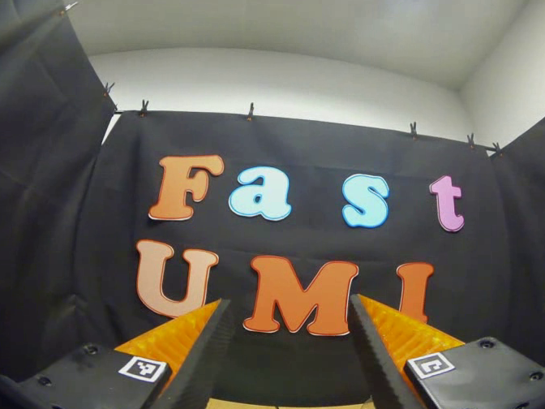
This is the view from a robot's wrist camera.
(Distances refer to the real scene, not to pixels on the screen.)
Measured point to point, point (255, 147) and point (299, 335) are 790 millimeters apart.
Point (216, 104) appears at a camera distance of 1781 millimeters.
Point (255, 147) lies at roughly 992 millimeters from the camera.
Of point (431, 242) and point (203, 45), the camera is farther from point (203, 45).
Looking through the camera, point (388, 157) is about 946 millimeters away.
Measured from the camera, point (299, 335) is 726 millimeters away.
Seen from the camera, point (391, 152) lies at a depth of 957 millimeters.
